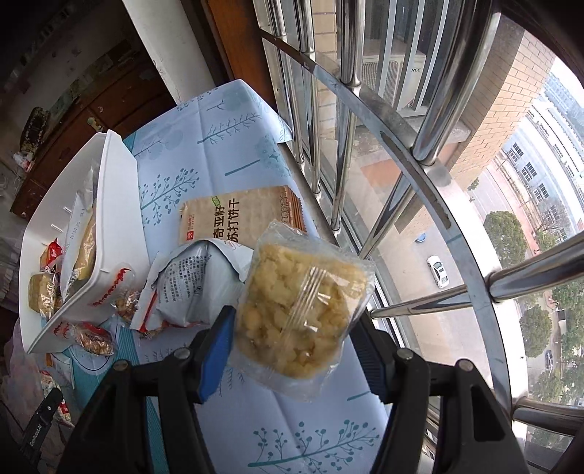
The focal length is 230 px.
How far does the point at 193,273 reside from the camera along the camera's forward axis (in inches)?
5.92

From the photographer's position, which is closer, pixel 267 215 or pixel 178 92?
pixel 267 215

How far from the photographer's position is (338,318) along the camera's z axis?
0.320 feet

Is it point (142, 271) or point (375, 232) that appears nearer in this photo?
point (142, 271)

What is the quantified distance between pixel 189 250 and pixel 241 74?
0.512m

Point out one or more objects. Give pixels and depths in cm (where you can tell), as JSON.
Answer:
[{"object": "grey-white bag", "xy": [197, 287], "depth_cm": 15.0}, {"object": "clear-wrapped puffed-rice cake", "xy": [299, 310]}, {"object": "brown cracker pack", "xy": [240, 215], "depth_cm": 20.4}, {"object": "steel window bars", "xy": [401, 153]}]

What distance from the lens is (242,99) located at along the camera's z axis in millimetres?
283

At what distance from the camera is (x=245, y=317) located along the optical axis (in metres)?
0.108

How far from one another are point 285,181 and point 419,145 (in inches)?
5.41

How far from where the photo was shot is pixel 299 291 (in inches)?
3.96

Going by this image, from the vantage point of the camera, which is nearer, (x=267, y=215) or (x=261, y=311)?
(x=261, y=311)

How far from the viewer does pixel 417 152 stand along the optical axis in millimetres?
140

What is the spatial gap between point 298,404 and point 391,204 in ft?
0.718

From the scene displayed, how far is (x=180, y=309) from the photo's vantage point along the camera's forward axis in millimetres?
144

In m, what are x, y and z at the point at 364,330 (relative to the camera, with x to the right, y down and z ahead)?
(0.032, 0.036, 0.092)

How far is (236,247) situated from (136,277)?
107mm

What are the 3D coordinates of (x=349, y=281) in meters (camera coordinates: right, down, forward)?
(0.026, 0.014, 0.099)

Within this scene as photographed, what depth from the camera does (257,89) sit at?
47.4 centimetres
